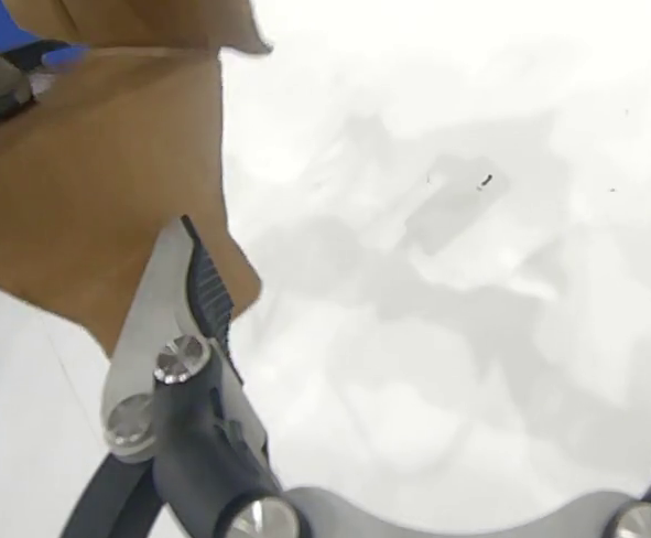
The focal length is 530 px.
Question: Less than 20 cm from the camera: is that where the point at x=491, y=198 is?
Answer: no

Question: Is it more than 80 cm from the camera to the point at x=443, y=205?
Answer: no

Question: Which one is less deep in the scene, the point at x=457, y=97 or the point at x=398, y=507?
Answer: Closer: the point at x=398, y=507

Question: how far is it the point at x=457, y=97 to the point at x=398, y=507
Measure in centimeters.
Answer: Best guess: 24.9 cm.

Question: Is the point at x=506, y=82 at less than 20 cm from the camera?
Answer: no

Question: Please give distance of the point at x=481, y=218 from the point at x=491, y=198. Measure in centimeters.
Answer: It comes to 1.3 cm.

Question: How far does the point at x=481, y=218 lie from the point of view of this shot in centimeters?
Answer: Maybe 30.0 cm.

